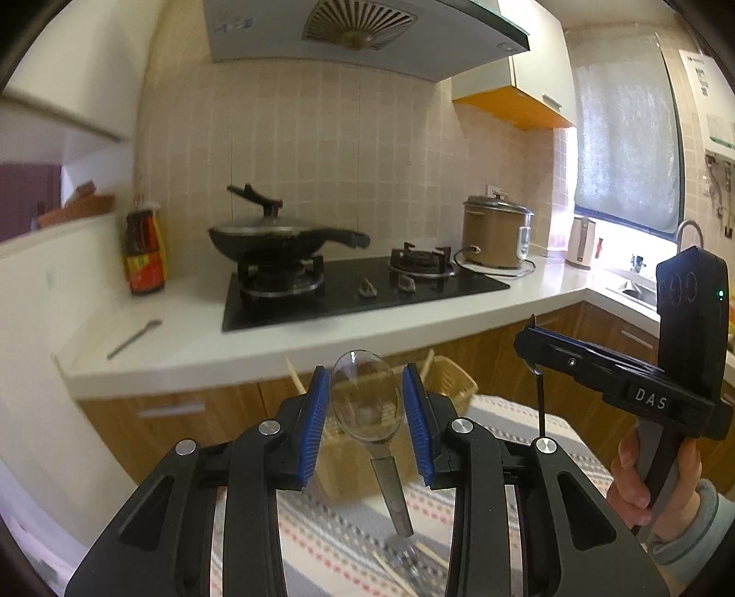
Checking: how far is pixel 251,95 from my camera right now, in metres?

0.693 metres.

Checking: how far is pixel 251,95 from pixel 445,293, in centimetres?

88.0 centimetres.

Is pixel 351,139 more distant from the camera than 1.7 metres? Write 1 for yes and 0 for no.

0

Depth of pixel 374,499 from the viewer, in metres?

0.294 metres.

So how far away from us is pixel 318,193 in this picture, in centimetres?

91.9 centimetres.

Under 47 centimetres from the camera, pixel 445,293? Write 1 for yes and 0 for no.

0

